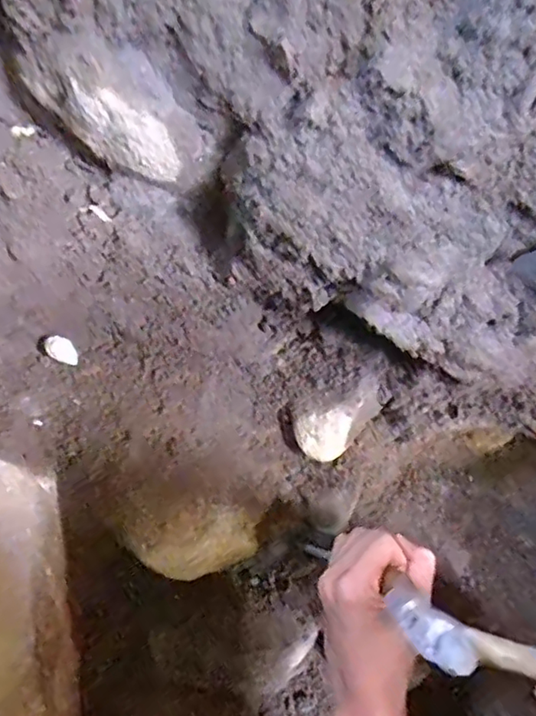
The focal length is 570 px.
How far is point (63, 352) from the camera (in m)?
0.49
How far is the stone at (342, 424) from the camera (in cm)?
47.9
